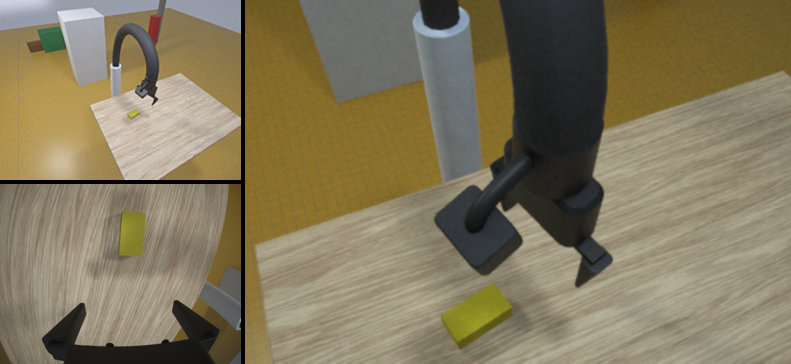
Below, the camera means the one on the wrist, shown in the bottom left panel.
Looking at this photo, would you say the block at x=132, y=233 is nearer to the camera than the spot at pixel x=57, y=321? Yes or no?
Answer:
yes
So how much further back is the spot at pixel x=178, y=268 than the spot at pixel x=161, y=191, then? Round it.
Answer:
Just about 2 in.
is the spot at pixel x=111, y=326 behind the spot at pixel x=41, y=361 depth-wise
Yes or no?
Answer:
no
Could you estimate how far the spot at pixel x=67, y=286 is from the camera? Round it.
Answer:
It's about 9 in away.
Looking at this photo, what's the depth of the spot at pixel x=203, y=214? Round it.
Answer:
Somewhere near 8 in.
